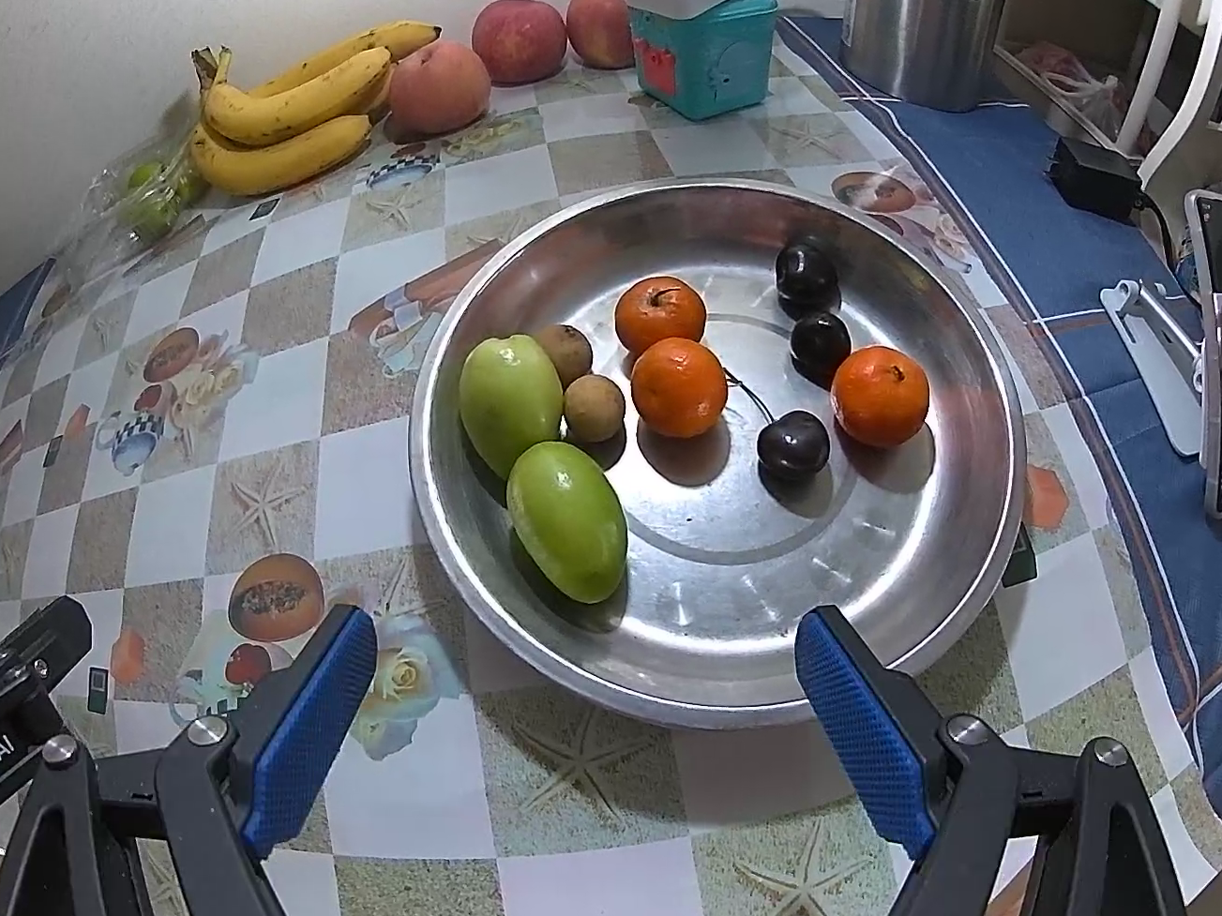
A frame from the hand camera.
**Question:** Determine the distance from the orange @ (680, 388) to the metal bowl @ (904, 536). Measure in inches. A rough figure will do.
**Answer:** 4 inches

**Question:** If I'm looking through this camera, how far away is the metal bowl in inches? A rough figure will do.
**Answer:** 8 inches

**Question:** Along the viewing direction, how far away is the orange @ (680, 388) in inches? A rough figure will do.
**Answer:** 8 inches

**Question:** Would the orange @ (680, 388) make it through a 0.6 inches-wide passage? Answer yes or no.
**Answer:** no

